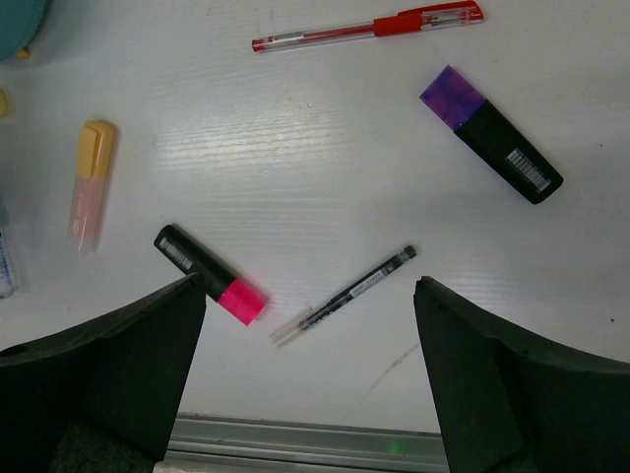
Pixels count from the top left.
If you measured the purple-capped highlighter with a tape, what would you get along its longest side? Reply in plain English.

Approximately 104 millimetres.

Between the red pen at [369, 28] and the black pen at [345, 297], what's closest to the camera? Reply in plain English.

The red pen is nearer the lens.

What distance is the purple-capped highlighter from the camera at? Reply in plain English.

About 244 millimetres from the camera.

